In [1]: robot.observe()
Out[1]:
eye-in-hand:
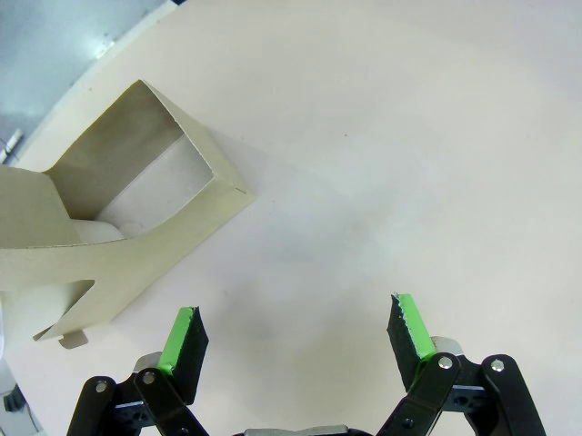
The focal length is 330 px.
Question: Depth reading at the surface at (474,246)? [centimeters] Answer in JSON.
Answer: {"answer_cm": 22.1}

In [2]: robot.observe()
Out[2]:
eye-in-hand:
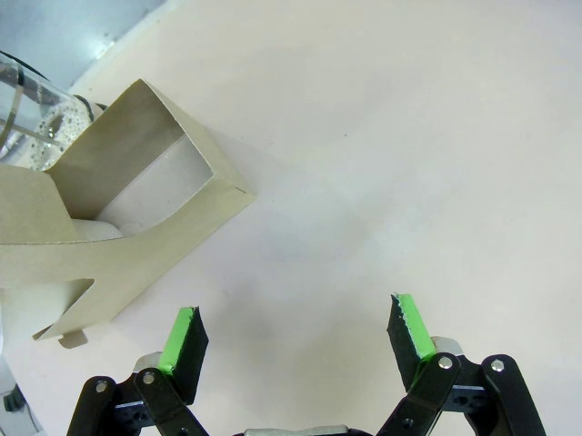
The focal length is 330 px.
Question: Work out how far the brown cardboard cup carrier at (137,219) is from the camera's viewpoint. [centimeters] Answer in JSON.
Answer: {"answer_cm": 26.1}

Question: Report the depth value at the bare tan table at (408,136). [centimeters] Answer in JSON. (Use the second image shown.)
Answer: {"answer_cm": 23.4}

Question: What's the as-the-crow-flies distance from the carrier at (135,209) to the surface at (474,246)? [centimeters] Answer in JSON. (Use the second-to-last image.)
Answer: {"answer_cm": 27.5}

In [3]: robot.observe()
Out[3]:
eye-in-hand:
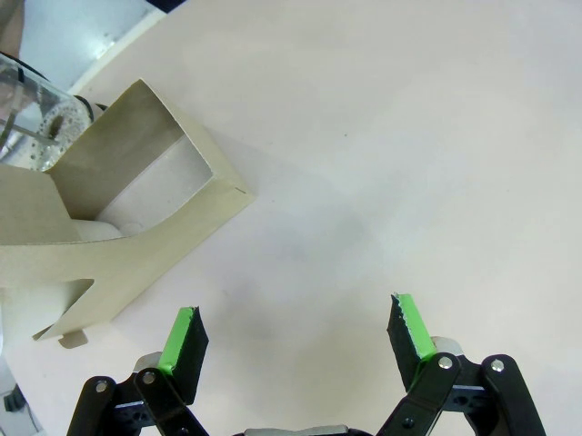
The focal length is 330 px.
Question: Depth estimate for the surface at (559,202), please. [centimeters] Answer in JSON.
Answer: {"answer_cm": 21.0}

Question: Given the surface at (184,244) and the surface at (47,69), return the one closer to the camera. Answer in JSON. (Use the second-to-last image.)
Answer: {"answer": "surface at (184,244)"}

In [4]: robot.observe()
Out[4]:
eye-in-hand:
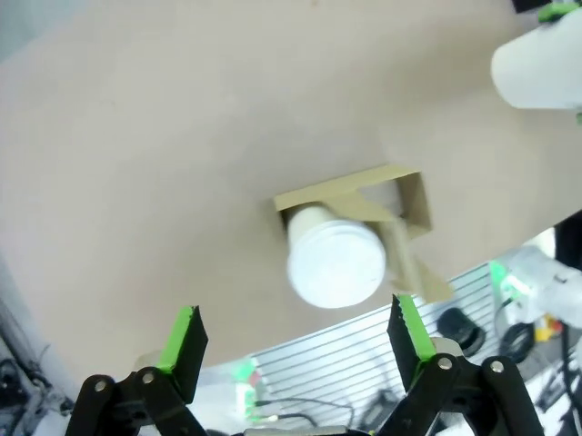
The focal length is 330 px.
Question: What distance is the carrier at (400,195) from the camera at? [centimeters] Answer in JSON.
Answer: {"answer_cm": 46.7}

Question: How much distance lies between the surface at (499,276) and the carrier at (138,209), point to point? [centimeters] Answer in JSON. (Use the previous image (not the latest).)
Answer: {"answer_cm": 29.9}

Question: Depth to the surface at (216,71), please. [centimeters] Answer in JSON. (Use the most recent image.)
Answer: {"answer_cm": 40.0}

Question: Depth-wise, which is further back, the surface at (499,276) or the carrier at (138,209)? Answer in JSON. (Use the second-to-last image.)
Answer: {"answer": "carrier at (138,209)"}

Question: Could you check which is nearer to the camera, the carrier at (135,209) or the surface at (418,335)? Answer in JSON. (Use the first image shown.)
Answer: {"answer": "surface at (418,335)"}

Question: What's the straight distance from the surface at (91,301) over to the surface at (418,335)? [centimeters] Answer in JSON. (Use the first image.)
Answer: {"answer_cm": 19.2}

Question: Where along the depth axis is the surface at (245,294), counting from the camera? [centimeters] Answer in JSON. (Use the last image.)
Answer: {"answer_cm": 48.1}

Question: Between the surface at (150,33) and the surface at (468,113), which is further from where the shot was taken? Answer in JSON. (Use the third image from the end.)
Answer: {"answer": "surface at (150,33)"}

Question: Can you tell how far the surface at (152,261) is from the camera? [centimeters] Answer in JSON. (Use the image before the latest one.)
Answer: {"answer_cm": 20.9}

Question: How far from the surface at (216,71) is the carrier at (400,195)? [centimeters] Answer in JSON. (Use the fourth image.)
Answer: {"answer_cm": 31.4}

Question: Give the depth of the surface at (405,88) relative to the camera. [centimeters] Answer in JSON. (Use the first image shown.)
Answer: {"answer_cm": 23.7}

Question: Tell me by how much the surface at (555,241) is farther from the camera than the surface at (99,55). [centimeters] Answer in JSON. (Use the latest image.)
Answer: {"answer_cm": 32.2}

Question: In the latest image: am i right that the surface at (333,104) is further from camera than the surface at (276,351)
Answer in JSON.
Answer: {"answer": false}

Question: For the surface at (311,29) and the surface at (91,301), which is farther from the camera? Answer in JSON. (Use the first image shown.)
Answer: {"answer": "surface at (311,29)"}

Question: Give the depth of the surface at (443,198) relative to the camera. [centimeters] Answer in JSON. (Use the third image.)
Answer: {"answer_cm": 22.7}

